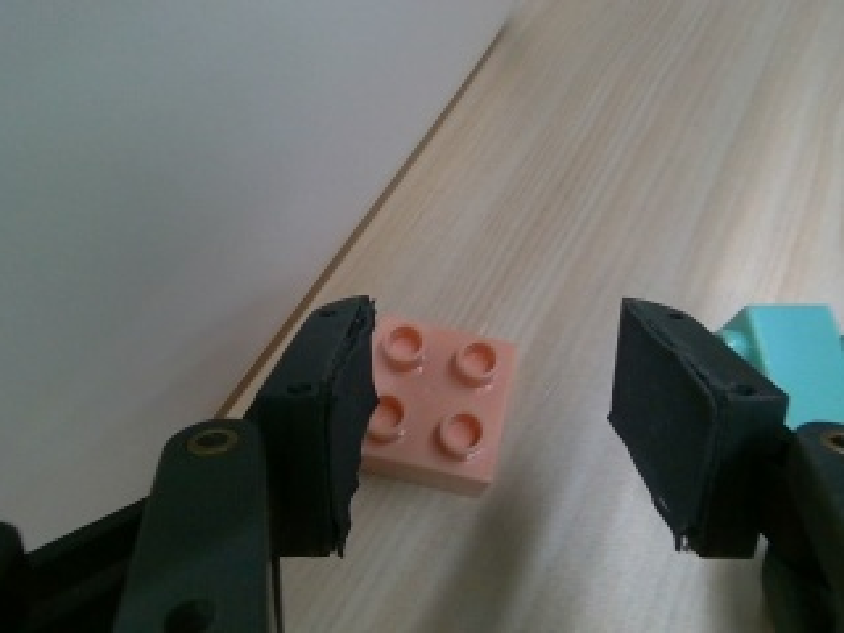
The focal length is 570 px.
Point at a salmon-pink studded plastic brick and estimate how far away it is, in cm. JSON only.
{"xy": [441, 367], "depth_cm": 12.4}
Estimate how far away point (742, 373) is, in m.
0.076
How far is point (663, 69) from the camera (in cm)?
20.0
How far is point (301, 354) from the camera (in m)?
0.081
